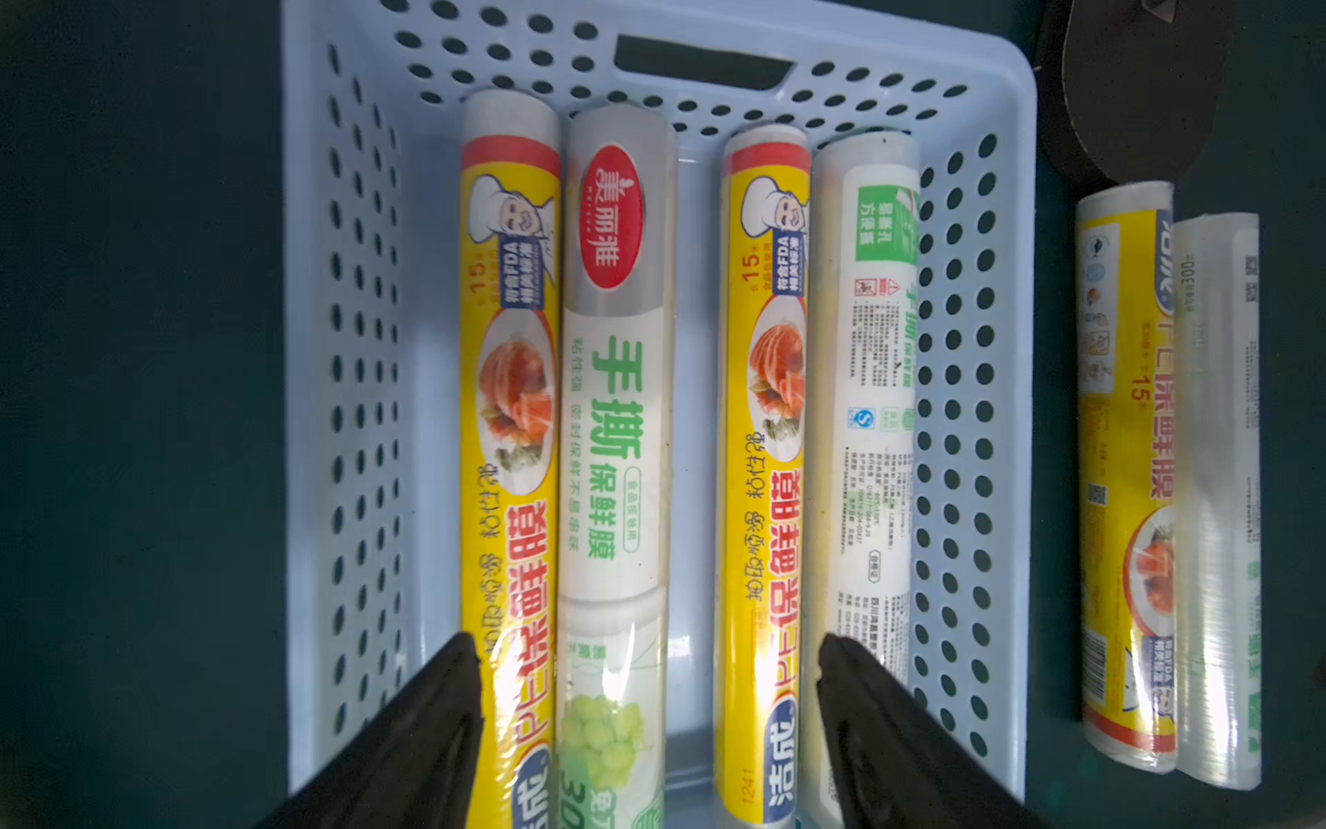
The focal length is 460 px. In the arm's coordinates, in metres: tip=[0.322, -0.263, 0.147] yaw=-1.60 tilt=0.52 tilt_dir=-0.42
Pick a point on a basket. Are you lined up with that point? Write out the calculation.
Basket: pixel (384, 61)
Where the gripper would land: (610, 545)
Error right in the picture ≈ -0.080 m
Error up in the picture ≈ 0.166 m
Picture right, in the arm's axes = (cos(yaw), sin(yaw)) = (cos(-1.60), sin(-1.60)) = (-0.029, -1.000)
Picture up, in the arm's axes = (-sin(yaw), cos(yaw)) = (1.000, -0.029)
Move = error right × picture right + error up × picture up = -0.080 × (-0.029, -1.000) + 0.166 × (1.000, -0.029) = (0.168, 0.075) m
New position = tip + move = (0.322, -0.263) + (0.168, 0.075) = (0.490, -0.188) m
Distance to move = √(0.168² + 0.075²) = 0.184 m
Lined up (within 0.02 m)? 0.184 ≥ 0.02, so no
